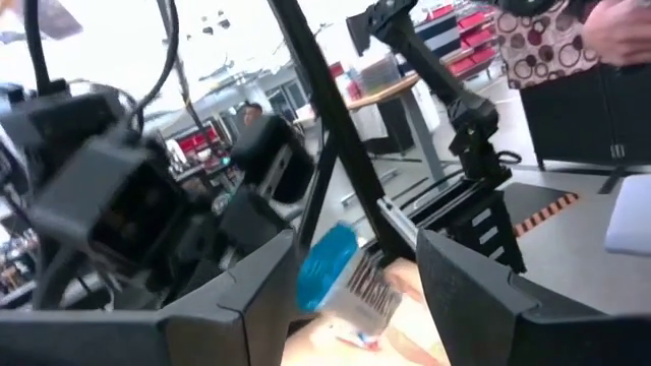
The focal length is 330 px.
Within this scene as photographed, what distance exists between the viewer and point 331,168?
19.27 inches

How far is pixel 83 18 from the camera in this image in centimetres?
320.7

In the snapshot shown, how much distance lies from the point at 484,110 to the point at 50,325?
635mm

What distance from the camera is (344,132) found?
1.592 ft

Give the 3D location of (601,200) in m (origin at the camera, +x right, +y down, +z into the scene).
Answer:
(1.448, 0.079, 1.727)

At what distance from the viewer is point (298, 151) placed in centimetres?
22.4

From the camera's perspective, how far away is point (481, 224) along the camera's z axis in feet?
1.946

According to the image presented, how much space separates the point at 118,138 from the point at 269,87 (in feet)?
14.153

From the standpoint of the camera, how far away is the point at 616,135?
182.2 cm

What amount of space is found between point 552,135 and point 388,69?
1193mm

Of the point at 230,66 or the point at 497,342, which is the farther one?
the point at 230,66

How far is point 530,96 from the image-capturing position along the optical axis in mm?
2183

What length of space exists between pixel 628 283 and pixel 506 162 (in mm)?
1071

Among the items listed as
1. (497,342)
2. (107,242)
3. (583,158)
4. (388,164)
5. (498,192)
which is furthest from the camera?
(388,164)

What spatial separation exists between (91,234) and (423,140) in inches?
94.91

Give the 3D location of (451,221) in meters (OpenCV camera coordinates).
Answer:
(0.216, 0.062, 0.578)

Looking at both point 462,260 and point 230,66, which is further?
point 230,66

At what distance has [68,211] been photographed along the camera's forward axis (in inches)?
5.48

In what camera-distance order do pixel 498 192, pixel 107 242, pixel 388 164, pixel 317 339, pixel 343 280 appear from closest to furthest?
pixel 343 280, pixel 107 242, pixel 317 339, pixel 498 192, pixel 388 164

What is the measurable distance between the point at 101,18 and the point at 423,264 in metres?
4.252

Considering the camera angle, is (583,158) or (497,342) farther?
(583,158)

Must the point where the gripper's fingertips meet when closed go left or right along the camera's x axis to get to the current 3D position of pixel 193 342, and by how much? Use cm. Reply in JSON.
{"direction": "left", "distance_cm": 2.7}

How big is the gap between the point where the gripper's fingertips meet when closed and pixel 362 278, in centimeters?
2.6

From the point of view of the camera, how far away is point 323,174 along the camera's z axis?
0.487 meters

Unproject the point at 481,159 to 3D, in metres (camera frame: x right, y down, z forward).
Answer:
(0.283, -0.049, 0.605)

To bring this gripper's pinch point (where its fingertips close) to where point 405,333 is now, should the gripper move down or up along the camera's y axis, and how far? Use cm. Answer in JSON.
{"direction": "down", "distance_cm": 15.8}

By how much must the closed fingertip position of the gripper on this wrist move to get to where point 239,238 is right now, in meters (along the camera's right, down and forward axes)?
(-0.055, 0.008, 0.057)
